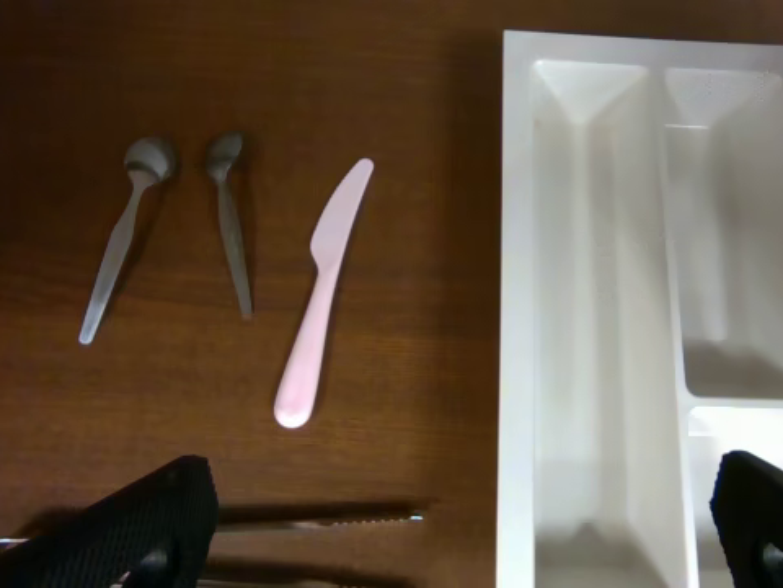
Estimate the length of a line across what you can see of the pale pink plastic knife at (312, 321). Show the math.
Actual size ~ 16.4 cm
Edges: (286, 427), (350, 170)
Size in pixels = sqrt((350 - 286)**2 + (427 - 170)**2) = 265 px
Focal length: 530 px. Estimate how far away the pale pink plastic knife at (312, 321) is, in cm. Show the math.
Depth = focal length * actual size / size in pixels = 530 * 16.4 / 265 = 32.8 cm
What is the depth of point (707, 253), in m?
0.340
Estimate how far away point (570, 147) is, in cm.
35.4
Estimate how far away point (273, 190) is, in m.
0.340
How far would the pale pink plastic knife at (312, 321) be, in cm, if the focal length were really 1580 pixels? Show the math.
Depth = focal length * actual size / size in pixels = 1580 * 16.4 / 265 = 97.8 cm
